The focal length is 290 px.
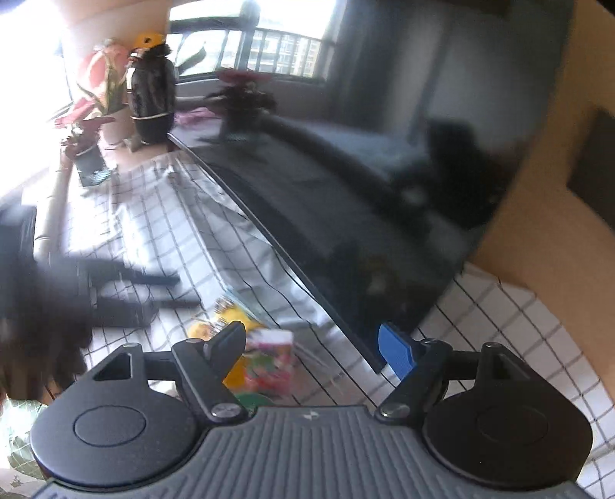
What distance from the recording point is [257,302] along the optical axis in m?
0.39

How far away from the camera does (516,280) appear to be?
9.84 inches

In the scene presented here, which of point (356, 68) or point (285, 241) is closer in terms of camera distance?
point (356, 68)

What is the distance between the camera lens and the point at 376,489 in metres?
0.04

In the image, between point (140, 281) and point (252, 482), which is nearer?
point (252, 482)

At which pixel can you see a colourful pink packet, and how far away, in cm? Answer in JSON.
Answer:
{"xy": [268, 361], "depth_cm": 27.4}

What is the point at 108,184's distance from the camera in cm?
62.1

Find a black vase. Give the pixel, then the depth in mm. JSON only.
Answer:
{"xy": [150, 100], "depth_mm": 580}

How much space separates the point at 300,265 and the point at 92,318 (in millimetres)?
238

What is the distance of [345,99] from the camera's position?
18.7 centimetres

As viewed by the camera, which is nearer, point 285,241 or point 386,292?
point 386,292

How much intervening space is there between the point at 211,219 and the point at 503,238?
0.45 m

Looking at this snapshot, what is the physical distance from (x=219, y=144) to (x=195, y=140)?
0.14m

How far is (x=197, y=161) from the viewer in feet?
1.74

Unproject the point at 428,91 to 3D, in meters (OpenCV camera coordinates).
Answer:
(0.067, -0.099, 0.134)

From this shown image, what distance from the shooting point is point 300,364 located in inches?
14.59

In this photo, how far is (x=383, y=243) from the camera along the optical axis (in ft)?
0.71

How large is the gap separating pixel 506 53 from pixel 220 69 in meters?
0.36

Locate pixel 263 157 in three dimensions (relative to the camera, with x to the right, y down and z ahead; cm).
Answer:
(-5.9, -12.5, 32.1)
